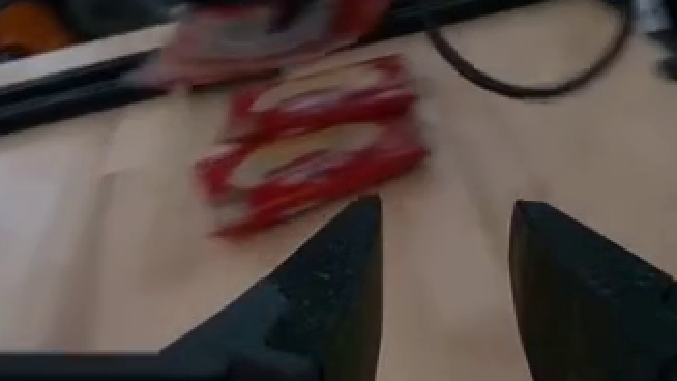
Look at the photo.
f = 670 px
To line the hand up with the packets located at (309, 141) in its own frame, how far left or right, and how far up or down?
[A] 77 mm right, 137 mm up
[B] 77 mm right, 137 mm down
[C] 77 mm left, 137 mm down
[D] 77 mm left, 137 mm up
C
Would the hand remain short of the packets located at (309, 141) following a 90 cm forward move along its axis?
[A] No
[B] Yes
A
